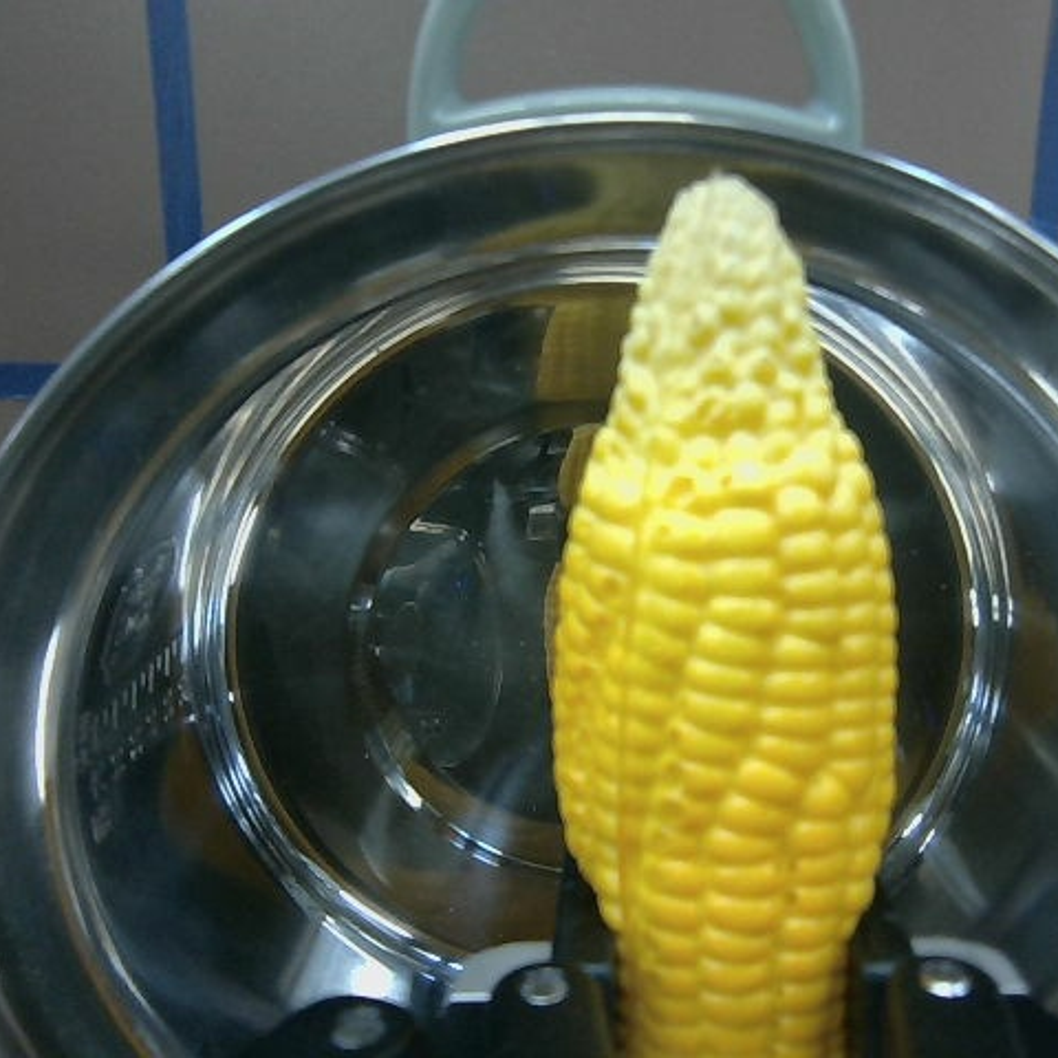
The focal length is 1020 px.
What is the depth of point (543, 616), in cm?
28.1
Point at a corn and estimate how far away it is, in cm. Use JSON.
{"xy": [726, 629], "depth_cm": 11.1}
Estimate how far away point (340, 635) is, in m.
0.27
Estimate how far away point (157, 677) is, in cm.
22.7
